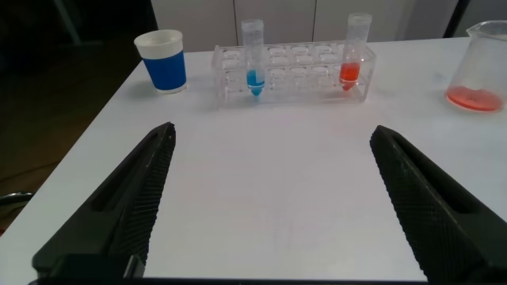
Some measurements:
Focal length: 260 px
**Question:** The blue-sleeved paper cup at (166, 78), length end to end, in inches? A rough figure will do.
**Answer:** Maybe 4 in.

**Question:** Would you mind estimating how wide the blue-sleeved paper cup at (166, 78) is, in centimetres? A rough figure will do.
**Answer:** I'd put it at 6 cm.

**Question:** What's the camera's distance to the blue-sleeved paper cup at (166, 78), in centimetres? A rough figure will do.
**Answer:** Depth: 44 cm.

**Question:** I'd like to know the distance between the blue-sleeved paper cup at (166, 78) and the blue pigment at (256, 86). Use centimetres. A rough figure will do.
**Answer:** Looks like 16 cm.

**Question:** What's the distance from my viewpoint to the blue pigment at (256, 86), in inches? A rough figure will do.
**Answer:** It's roughly 16 in from the lens.

